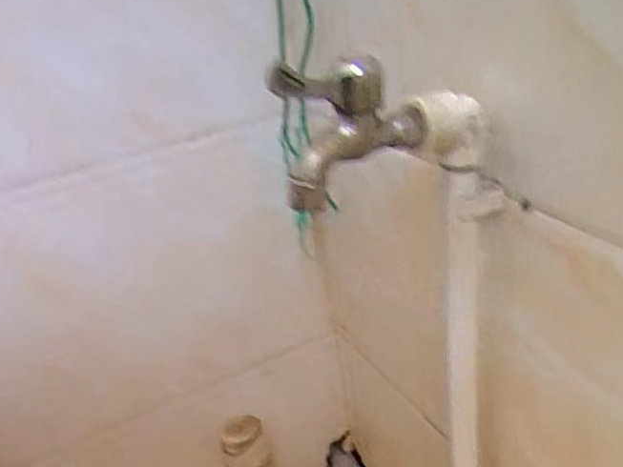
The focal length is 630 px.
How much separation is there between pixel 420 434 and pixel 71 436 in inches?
17.50

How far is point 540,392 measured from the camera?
0.48 metres

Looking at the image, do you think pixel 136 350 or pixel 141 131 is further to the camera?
pixel 136 350

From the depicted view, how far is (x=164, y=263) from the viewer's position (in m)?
0.68

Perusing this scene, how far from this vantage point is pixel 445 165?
405 mm

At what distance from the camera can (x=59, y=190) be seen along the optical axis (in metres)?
0.59

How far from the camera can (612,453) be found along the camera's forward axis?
1.438 feet

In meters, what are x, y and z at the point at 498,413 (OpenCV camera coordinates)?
(0.159, 0.152, 0.531)

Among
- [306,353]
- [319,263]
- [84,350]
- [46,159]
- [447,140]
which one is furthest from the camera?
[306,353]

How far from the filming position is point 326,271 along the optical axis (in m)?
0.74

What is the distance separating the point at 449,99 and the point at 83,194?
0.38m

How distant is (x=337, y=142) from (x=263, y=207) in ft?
1.15

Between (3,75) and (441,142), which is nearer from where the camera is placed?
(441,142)

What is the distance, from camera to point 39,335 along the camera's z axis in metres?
0.63

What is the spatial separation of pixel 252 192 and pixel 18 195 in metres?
0.23

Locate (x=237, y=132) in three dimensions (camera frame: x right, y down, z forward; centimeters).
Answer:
(-7.5, -10.2, 63.2)

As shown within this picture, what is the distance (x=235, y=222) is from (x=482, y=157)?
1.205 feet

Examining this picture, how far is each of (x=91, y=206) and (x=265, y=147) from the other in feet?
0.59

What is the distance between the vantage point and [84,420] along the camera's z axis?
26.66 inches

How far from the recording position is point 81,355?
0.66 m

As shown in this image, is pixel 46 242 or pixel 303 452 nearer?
pixel 46 242

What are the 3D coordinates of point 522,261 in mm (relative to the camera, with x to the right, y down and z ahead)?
(143, 19, 423)

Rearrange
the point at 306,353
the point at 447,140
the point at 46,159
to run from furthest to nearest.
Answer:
the point at 306,353, the point at 46,159, the point at 447,140
